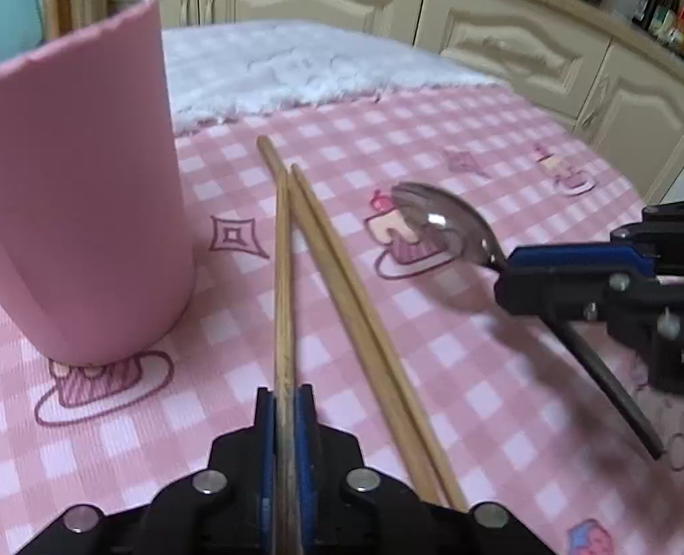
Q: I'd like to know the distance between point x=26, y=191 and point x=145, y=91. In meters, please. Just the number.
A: 0.037
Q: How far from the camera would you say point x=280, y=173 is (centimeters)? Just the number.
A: 19.9
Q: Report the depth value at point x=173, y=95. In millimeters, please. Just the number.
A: 238
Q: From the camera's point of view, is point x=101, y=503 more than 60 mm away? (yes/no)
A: Yes
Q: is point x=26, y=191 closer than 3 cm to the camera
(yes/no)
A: No
